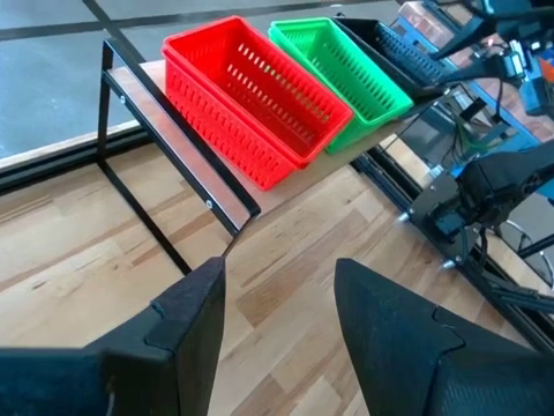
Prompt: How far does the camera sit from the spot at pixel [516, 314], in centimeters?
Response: 62.8 centimeters.

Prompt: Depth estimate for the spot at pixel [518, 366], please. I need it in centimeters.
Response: 4.6 centimeters.

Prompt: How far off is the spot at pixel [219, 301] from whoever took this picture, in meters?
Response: 0.090 meters.

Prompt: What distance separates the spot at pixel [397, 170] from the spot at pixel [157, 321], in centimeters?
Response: 69.5 centimeters.

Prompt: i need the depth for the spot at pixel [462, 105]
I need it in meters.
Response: 2.575 meters.

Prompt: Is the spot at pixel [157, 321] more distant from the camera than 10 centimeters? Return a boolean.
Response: False

